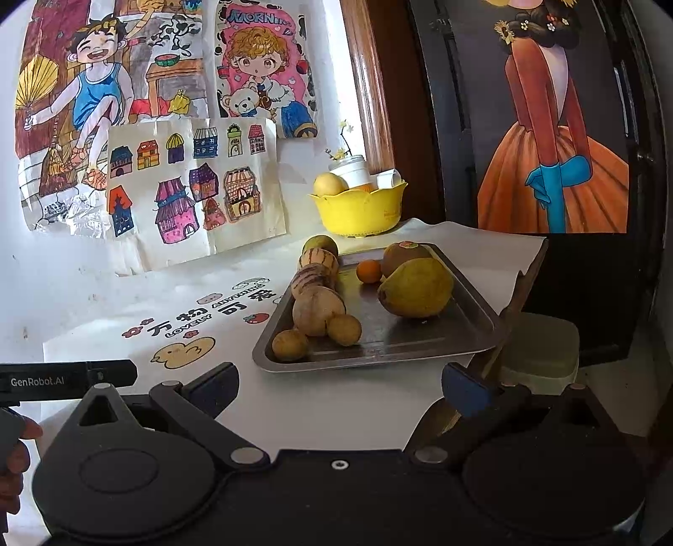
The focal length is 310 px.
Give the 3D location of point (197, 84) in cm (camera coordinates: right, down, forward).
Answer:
(-26.5, -38.6, 45.5)

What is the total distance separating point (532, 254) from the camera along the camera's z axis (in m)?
0.416

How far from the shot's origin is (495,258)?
421mm

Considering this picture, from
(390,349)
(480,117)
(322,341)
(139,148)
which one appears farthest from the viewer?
(480,117)

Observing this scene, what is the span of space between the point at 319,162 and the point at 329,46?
0.340m

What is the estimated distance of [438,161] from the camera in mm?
818

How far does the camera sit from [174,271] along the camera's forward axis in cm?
50.1

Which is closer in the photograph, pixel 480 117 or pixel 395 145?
pixel 395 145

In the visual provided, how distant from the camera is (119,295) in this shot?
1.435 ft

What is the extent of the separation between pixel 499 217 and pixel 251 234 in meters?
0.699

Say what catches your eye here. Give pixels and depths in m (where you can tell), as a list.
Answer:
- kiwi (404, 253)
- yellow-green pear (417, 287): 0.264 m
- metal tray (462, 332): 0.249 m
- tan round fruit (318, 310): 0.272 m
- pale round fruit (330, 183): 0.571 m
- poster (555, 125): 0.681 m

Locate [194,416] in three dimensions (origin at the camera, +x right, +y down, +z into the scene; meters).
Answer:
(-0.035, 0.031, 0.067)

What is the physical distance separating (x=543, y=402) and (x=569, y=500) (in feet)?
0.138

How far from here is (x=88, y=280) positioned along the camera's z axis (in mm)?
394

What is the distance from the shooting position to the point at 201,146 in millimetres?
491

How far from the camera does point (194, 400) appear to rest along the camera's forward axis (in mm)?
87

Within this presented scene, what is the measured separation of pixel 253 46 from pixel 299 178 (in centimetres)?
33.2

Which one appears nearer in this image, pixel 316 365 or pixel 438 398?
pixel 438 398
